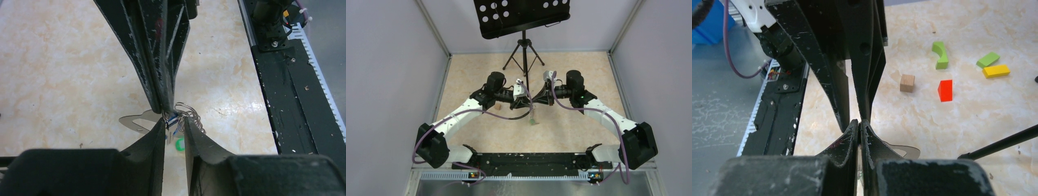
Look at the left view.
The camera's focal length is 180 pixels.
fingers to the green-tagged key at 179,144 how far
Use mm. 204
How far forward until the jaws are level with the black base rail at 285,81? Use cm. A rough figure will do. 19
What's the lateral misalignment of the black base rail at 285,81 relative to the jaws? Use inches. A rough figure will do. 9 right
